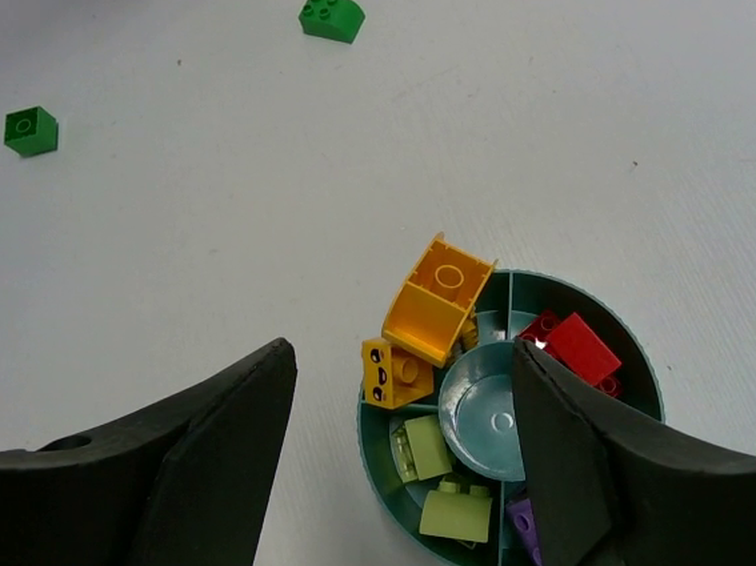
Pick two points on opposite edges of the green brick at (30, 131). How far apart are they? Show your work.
Actual span ≈ 4.0 cm
Edge pixels: (25, 109), (36, 154)
Apparent span = √((36 − 25)² + (154 − 109)²) = 46 px
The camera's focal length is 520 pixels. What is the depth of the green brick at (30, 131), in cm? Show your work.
Depth = focal length × actual span / apparent span = 520 × 4.0 / 46 = 45.2 cm
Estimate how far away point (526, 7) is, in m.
0.446
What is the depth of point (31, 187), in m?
0.454
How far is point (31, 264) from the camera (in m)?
0.429
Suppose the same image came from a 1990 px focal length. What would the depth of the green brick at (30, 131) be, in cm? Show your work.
Depth = focal length × actual span / apparent span = 1990 × 4.0 / 46 = 173.0 cm
